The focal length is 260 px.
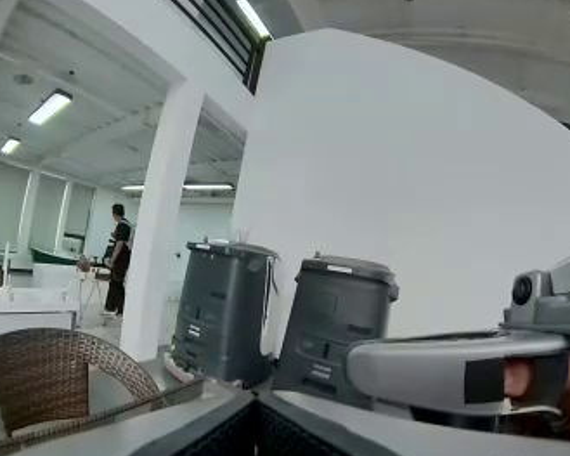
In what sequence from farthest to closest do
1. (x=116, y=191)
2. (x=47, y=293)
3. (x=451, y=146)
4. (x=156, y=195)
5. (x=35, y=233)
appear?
(x=116, y=191) → (x=35, y=233) → (x=451, y=146) → (x=156, y=195) → (x=47, y=293)

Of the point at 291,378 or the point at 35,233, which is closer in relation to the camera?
the point at 291,378

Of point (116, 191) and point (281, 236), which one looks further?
point (116, 191)

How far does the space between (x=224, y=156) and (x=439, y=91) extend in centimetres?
304.2

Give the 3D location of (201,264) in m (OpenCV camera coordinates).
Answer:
(-0.544, 0.233, 1.638)

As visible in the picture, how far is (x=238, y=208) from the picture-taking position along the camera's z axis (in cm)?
259.1

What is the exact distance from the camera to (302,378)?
1.288 metres

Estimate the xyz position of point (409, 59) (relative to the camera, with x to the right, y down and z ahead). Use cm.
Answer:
(122.6, -164.7, 229.4)

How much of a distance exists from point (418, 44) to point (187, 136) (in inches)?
131.30

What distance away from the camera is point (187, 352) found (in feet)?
4.973

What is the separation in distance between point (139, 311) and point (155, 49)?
189.9cm

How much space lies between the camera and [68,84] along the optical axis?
1.977 m

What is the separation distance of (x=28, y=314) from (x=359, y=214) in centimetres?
239.0

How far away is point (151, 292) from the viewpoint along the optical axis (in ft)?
5.589

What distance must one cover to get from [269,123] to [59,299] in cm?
241.8

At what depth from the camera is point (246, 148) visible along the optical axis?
2.716m

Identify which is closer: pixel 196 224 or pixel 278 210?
pixel 278 210

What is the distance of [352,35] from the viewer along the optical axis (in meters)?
2.560

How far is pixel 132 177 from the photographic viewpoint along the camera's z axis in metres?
4.614

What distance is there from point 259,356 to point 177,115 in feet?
6.268

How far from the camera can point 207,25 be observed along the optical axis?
2243mm

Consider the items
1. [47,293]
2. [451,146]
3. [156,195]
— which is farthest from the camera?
[451,146]

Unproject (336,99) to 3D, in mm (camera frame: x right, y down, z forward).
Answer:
(514, -1245, 2466)
